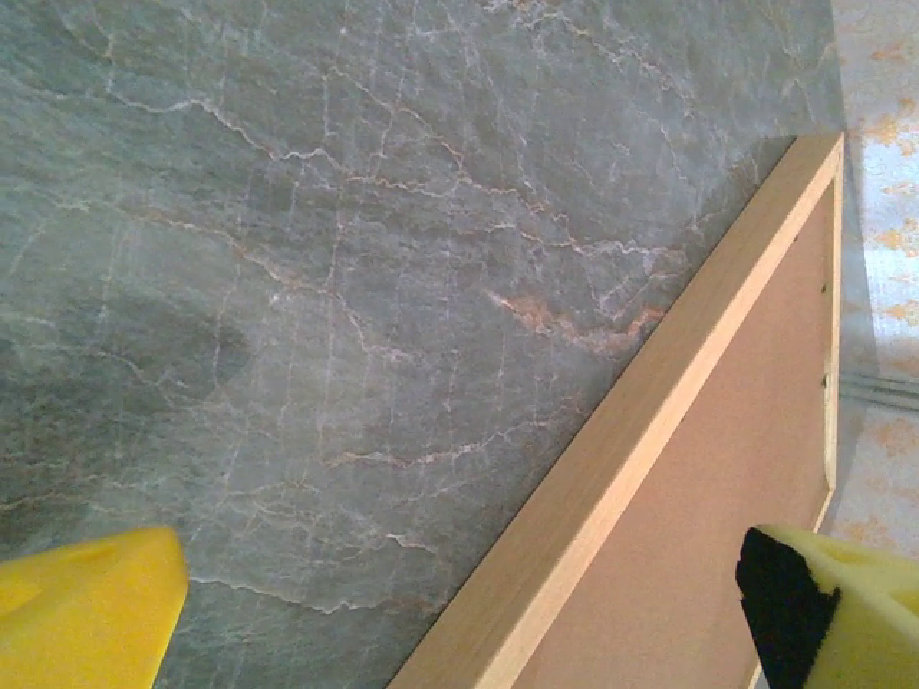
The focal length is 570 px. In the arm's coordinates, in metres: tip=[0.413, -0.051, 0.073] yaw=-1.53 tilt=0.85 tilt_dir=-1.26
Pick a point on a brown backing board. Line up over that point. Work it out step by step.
Brown backing board: pixel (493, 625)
Spot straight below the gripper: (276, 454)
Error right in the image ≈ 0.057 m
Error up in the image ≈ -0.072 m
Image right, in the arm's axes = (cos(yaw), sin(yaw)) = (cos(-1.53), sin(-1.53)) = (0.041, -0.999)
Image up, in the arm's axes = (-sin(yaw), cos(yaw)) = (0.999, 0.041)
Move = error right × image right + error up × image up = 0.057 × (0.041, -0.999) + (-0.072) × (0.999, 0.041) = (-0.070, -0.060) m
New position = tip + move = (0.413, -0.051) + (-0.070, -0.060) = (0.343, -0.111) m
Distance to move = √((-0.070)² + (-0.060)²) = 0.092 m
Lined up to begin with (within 0.02 m)? 0.092 ≥ 0.02, so no
